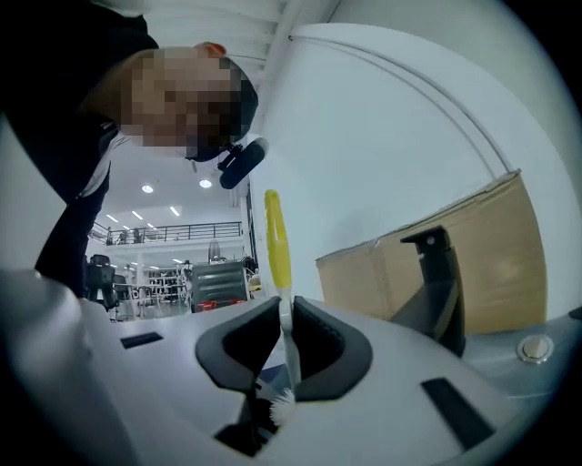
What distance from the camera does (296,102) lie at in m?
0.676

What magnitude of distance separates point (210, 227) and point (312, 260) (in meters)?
7.108

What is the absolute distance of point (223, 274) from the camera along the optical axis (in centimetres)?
117.2

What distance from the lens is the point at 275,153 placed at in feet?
3.513

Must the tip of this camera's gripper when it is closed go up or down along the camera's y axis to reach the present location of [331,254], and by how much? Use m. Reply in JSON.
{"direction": "down", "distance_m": 0.039}

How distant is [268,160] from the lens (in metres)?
1.294

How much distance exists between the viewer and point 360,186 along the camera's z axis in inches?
14.38

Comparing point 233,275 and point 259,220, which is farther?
point 259,220

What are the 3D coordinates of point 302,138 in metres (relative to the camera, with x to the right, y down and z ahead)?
(0.053, -0.483, 0.649)

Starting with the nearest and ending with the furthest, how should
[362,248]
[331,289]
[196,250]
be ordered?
[362,248] < [331,289] < [196,250]

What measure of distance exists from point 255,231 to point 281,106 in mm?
1800

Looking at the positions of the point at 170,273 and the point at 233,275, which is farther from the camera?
the point at 170,273

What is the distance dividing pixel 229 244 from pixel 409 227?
7041 mm

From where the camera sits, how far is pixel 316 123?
52.1cm

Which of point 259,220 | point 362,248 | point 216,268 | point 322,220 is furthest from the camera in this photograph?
point 259,220

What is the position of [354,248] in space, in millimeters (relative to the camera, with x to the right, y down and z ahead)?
(182, 57, 381)

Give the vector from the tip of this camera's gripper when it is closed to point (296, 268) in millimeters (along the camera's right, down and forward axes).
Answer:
(35, 188, 713)

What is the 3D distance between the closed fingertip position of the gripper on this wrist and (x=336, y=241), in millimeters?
407

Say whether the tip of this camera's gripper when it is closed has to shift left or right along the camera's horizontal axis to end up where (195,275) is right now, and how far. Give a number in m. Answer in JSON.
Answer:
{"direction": "left", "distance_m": 0.872}

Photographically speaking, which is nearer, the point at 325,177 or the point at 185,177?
the point at 325,177

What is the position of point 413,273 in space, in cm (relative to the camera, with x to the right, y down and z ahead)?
(24.3, 8.8, 21.5)

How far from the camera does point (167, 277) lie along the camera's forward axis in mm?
4465

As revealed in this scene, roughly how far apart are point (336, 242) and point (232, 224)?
23.299 feet

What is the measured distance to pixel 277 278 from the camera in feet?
0.339

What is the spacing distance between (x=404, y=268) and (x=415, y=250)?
45 mm

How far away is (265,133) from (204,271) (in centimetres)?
159.6

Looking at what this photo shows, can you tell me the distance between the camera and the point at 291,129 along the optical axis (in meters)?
0.762
